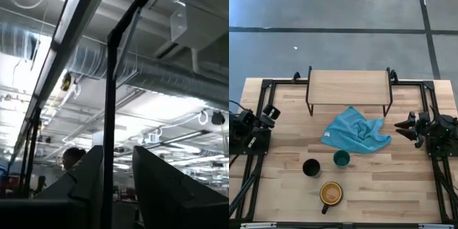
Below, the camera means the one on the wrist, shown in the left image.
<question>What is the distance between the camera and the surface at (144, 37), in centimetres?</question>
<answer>About 276.7 centimetres.</answer>
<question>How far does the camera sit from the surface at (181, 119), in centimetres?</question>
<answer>About 478.1 centimetres.</answer>
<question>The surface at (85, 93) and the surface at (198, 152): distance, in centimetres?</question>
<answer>Roughly 318.0 centimetres.</answer>
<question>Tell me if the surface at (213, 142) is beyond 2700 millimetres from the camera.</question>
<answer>yes</answer>
